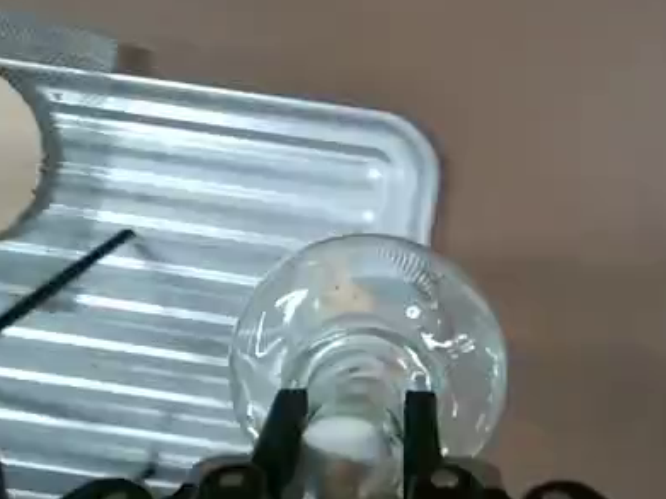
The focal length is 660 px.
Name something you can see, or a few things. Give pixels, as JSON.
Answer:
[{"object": "small clear-glass alcohol lamp", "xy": [365, 341]}]

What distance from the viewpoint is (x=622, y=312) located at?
11.73 inches

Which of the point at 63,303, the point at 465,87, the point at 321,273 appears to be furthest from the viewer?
the point at 63,303

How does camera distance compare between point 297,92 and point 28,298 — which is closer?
point 297,92

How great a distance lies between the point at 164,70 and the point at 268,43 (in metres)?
0.049

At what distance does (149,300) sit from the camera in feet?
1.037

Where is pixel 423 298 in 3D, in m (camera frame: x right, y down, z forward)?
(0.027, 0.014, 0.193)

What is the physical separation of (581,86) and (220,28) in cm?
16.4

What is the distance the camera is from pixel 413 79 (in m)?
0.291

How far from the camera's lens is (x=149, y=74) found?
30.4 cm

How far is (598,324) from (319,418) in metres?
0.204

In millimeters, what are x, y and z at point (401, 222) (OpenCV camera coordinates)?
(31, -13, 298)

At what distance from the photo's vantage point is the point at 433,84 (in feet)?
0.954

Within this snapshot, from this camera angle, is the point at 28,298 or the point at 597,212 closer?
the point at 597,212

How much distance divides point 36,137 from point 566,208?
23.9 cm

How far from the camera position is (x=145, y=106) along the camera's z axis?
0.988ft

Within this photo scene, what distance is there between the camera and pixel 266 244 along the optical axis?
0.307 metres

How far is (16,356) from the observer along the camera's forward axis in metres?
0.326
